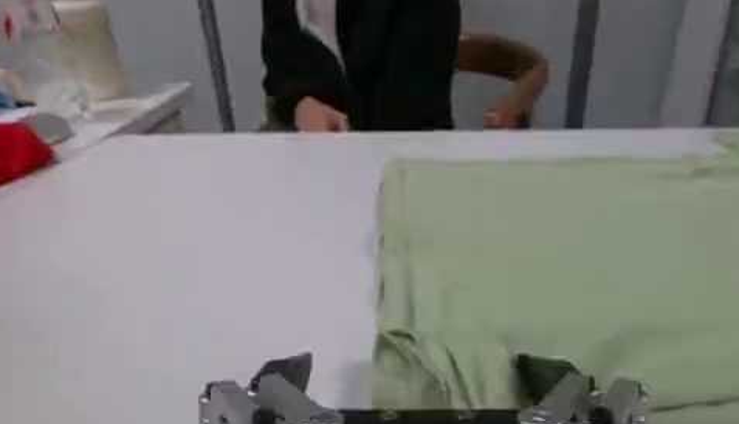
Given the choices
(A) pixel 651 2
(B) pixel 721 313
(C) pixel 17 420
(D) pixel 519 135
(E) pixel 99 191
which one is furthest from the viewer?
(A) pixel 651 2

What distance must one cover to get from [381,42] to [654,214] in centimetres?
59.9

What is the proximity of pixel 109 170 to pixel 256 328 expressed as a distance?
334mm

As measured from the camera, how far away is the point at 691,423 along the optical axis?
208 mm

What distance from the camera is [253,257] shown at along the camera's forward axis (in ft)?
1.182

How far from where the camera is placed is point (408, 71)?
0.901 metres

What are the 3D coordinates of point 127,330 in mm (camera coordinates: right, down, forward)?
(-139, 68, 294)

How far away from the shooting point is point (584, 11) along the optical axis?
1.644 m

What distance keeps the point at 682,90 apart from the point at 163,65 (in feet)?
5.789

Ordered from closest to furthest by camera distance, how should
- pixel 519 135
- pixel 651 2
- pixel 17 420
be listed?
pixel 17 420 → pixel 519 135 → pixel 651 2

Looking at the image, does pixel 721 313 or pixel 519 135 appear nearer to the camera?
pixel 721 313

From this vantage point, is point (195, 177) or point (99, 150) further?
point (99, 150)

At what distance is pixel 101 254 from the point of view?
37.4 centimetres

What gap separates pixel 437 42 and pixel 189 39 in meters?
1.251

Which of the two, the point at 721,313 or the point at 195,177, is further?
the point at 195,177

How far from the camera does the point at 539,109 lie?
5.920 feet

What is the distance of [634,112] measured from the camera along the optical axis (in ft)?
5.774

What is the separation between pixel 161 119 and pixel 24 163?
0.275 m

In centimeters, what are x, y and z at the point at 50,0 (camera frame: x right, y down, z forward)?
(-39.9, -26.4, 66.3)

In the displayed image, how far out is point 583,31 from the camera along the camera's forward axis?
1.669 metres

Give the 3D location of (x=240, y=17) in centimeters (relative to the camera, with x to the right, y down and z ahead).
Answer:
(-44.1, -66.7, 180.6)

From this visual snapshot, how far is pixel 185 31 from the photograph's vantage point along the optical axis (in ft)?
6.043

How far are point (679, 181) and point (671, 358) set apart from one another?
247mm
